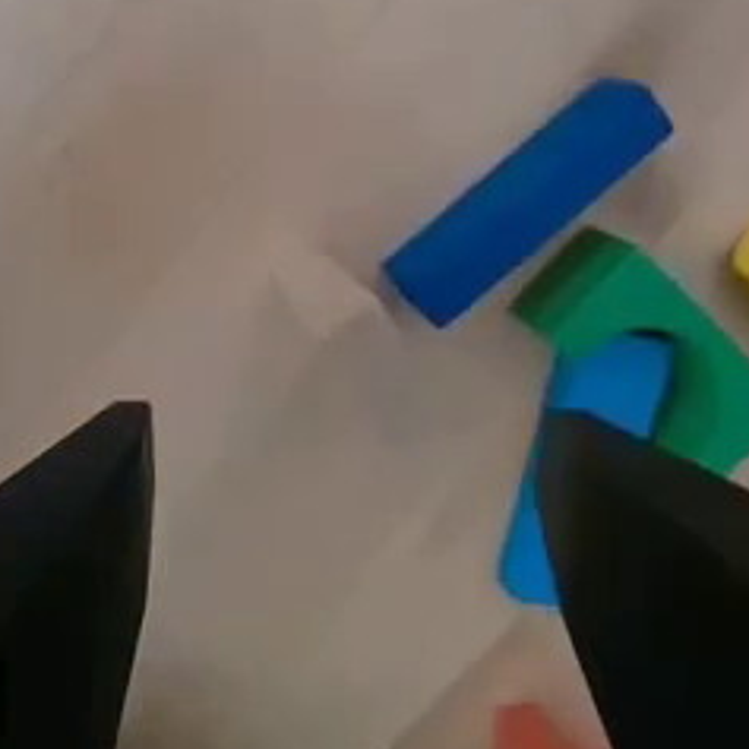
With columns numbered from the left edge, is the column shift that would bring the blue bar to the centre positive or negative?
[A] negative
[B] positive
A
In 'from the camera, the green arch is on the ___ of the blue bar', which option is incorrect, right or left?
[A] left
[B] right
A
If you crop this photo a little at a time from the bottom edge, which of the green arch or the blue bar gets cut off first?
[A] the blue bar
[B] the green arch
B
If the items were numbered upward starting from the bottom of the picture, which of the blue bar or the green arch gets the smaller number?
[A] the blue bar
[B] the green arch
B
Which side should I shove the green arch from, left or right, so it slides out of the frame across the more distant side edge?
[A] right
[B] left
A
